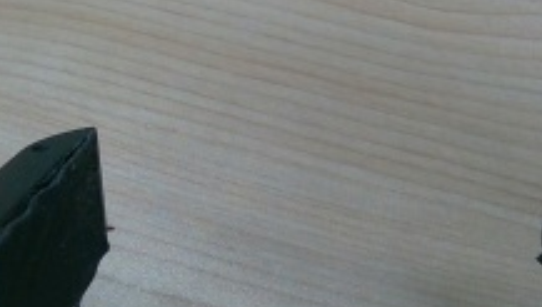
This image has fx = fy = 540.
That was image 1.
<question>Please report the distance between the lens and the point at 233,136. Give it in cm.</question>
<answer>14.6</answer>
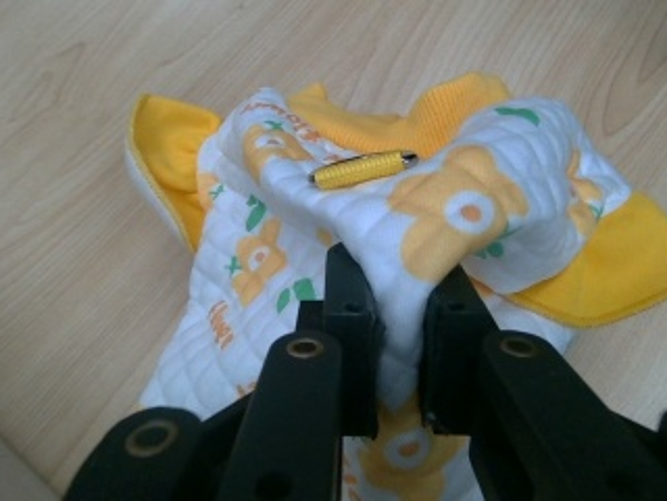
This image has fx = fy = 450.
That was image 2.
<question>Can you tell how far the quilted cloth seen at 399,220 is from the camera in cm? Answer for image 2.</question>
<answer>8.9</answer>
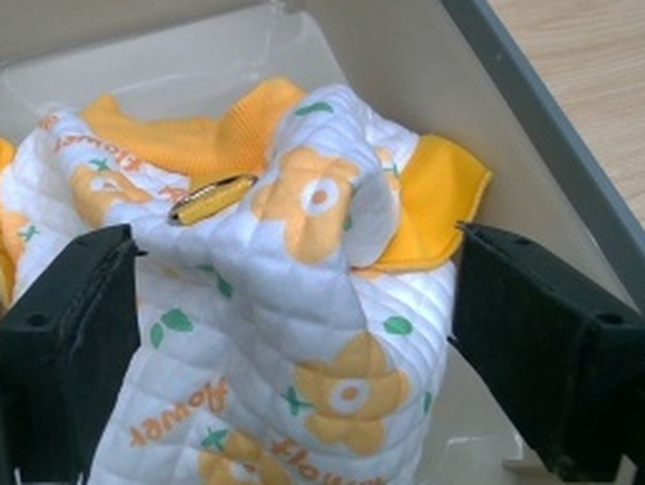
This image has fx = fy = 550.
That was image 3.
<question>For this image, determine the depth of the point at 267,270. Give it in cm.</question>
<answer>12.0</answer>
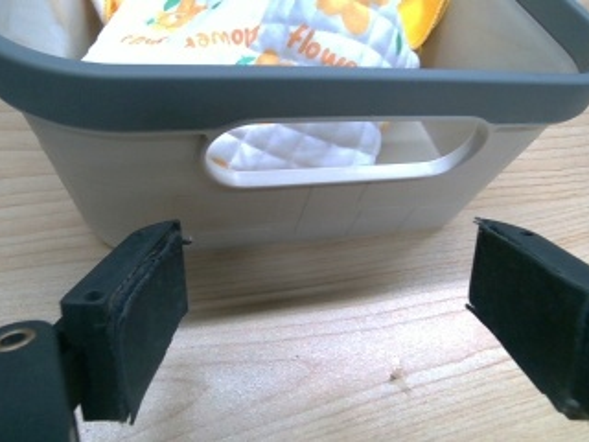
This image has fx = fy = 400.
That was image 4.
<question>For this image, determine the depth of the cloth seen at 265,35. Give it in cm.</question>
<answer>14.9</answer>
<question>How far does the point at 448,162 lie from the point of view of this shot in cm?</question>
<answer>13.6</answer>
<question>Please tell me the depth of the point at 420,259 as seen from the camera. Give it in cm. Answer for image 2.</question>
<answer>8.5</answer>
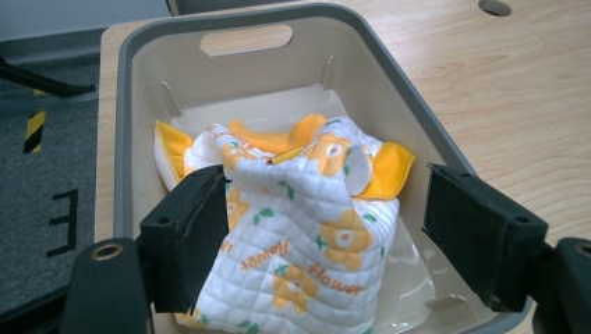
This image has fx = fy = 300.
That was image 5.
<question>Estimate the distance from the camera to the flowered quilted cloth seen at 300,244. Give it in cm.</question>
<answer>16.5</answer>
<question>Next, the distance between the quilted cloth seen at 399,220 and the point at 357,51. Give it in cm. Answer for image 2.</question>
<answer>19.6</answer>
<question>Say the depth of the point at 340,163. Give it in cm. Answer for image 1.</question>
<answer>14.0</answer>
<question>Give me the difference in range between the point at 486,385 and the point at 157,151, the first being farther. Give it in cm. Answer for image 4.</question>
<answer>5.0</answer>
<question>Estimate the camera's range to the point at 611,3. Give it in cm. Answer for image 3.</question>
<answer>31.6</answer>
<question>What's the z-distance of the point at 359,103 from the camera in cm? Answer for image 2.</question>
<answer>24.6</answer>
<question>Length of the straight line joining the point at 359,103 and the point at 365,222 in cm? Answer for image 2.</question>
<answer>17.2</answer>
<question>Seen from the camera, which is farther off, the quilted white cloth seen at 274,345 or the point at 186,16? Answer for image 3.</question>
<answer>point at 186,16</answer>
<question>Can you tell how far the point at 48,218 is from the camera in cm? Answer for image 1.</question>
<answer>7.6</answer>
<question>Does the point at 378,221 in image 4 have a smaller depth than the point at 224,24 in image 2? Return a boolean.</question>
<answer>True</answer>
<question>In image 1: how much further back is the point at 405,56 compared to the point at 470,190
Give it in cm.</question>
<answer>2.3</answer>
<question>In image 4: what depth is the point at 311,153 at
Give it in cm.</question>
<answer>14.5</answer>
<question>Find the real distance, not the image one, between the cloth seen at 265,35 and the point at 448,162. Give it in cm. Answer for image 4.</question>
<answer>8.1</answer>
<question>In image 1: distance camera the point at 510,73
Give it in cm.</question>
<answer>15.4</answer>
